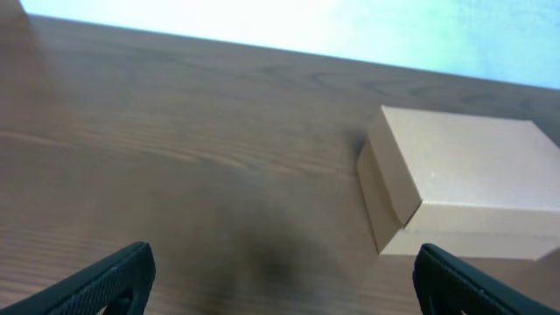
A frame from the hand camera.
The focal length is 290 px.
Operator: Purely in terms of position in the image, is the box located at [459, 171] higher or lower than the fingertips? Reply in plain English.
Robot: In the image, the box located at [459, 171] appears higher than the fingertips.
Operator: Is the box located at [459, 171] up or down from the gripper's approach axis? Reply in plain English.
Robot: It's down in the gripper's frame.
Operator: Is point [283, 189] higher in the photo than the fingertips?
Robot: Yes.
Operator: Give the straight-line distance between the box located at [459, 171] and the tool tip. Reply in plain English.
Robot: Looks like 9.3 inches.
